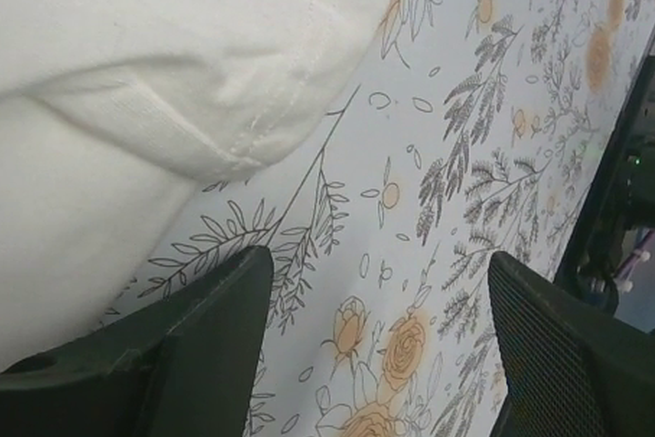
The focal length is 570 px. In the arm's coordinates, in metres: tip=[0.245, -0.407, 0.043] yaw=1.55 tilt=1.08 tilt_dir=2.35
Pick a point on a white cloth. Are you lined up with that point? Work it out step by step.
White cloth: at (155, 10)
Going straight down, the gripper lands at: (301, 243)
Gap right in the picture ≈ -0.053 m
Gap up in the picture ≈ 0.059 m
Picture right, in the arm's axes = (cos(yaw), sin(yaw)) = (cos(1.55), sin(1.55)) = (0.021, 1.000)
Picture up, in the arm's axes = (-sin(yaw), cos(yaw)) = (-1.000, 0.021)
Move = gap right × picture right + gap up × picture up = -0.053 × (0.021, 1.000) + 0.059 × (-1.000, 0.021) = (-0.060, -0.052) m
Goal = tip + move = (0.245, -0.407) + (-0.060, -0.052) = (0.185, -0.459) m
Length of the move = √((-0.060)² + (-0.052)²) = 0.079 m
Lined up (within 0.02 m)? 0.079 ≥ 0.02, so no
